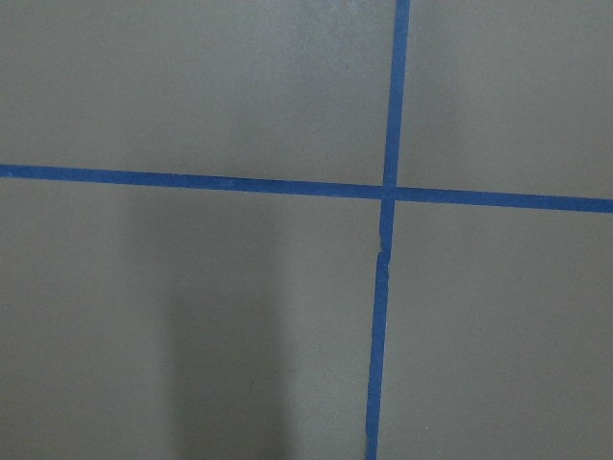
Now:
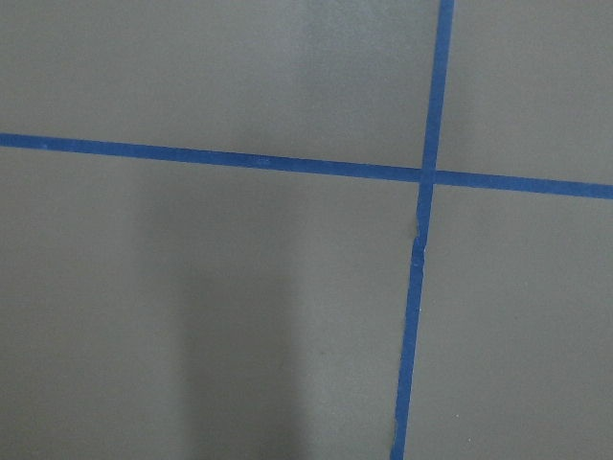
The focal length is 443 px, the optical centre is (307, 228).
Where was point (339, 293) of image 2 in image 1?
[307, 310]
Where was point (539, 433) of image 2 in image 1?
[508, 443]
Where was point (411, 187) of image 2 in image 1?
[373, 204]
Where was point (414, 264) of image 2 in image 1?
[379, 279]
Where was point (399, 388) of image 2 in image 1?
[369, 402]
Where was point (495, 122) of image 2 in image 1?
[453, 138]
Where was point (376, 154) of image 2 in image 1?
[338, 173]
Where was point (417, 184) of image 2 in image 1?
[379, 201]
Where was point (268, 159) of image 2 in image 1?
[233, 181]
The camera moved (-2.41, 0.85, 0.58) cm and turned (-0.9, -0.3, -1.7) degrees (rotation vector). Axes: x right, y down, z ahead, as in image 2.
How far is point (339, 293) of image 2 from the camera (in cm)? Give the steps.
Match in image 1: (307, 310)
Lens distortion: small
Without the rotation = (307, 310) rotated by (0.9, 0.3, 1.7) degrees = (307, 303)
Parallax in x = 307 − 339 = -32 px
Pixels from centre = 307 − 307 = 0 px
Depth = (focal length × move right − pixels from centre × move ahead) / parallax = (443 × (-2.41) − 0 × 0.58) / (-32) = (-1067.63 − 0) / (-32) = -1067.63 / (-32) = 33.4 cm
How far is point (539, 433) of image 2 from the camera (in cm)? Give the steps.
Match in image 1: (508, 443)
Lens distortion: small
Without the rotation = (508, 443) rotated by (0.9, 0.3, 1.7) degrees = (503, 441)
Parallax in x = 503 − 539 = -36 px
Pixels from centre = 503 − 307 = 196 px
Depth = (focal length × move right − pixels from centre × move ahead) / parallax = (443 × (-2.41) − 196 × 0.58) / (-36) = (-1067.63 − 113.68) / (-36) = -1181.31 / (-36) = 32.8 cm
